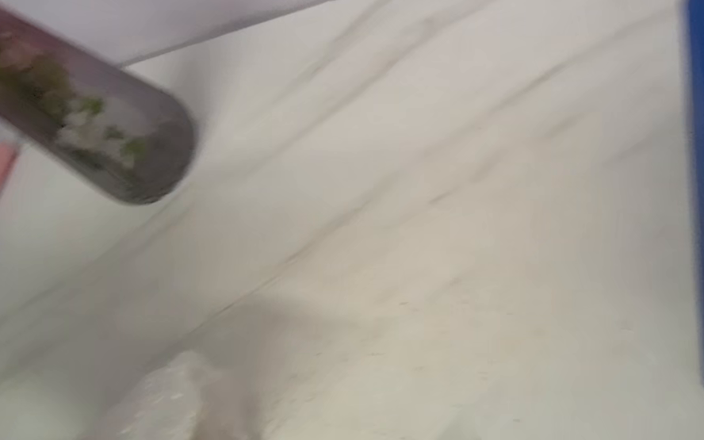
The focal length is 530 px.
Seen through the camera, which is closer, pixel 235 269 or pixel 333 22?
pixel 235 269

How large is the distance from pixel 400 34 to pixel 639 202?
0.221 meters

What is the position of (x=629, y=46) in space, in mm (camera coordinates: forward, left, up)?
(296, -160, 93)

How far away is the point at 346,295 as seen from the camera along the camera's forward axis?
341mm

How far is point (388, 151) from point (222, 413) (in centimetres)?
18.8

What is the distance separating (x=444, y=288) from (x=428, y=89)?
0.453 ft

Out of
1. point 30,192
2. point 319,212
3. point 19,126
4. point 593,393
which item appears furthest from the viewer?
point 30,192

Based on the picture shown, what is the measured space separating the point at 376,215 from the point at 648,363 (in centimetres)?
18.0

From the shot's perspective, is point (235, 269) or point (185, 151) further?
point (185, 151)

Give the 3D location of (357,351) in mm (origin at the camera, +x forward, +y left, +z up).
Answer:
(320, -4, -74)

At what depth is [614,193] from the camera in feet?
0.881

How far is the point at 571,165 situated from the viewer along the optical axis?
0.288 m

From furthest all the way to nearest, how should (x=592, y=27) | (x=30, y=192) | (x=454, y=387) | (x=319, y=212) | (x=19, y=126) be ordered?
1. (x=30, y=192)
2. (x=19, y=126)
3. (x=319, y=212)
4. (x=592, y=27)
5. (x=454, y=387)

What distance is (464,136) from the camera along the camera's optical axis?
13.27 inches

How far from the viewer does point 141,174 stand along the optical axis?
18.76 inches

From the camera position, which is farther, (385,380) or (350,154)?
(350,154)

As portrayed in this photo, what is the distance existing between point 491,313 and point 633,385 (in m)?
0.076

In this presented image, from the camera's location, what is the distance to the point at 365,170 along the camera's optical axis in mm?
374

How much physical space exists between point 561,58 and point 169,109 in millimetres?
332

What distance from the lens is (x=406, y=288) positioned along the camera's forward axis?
317 mm

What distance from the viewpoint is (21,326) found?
0.552 metres

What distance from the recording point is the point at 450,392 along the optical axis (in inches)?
10.93

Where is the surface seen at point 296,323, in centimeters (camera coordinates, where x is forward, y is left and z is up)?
(35.5, 3.5, -6.4)
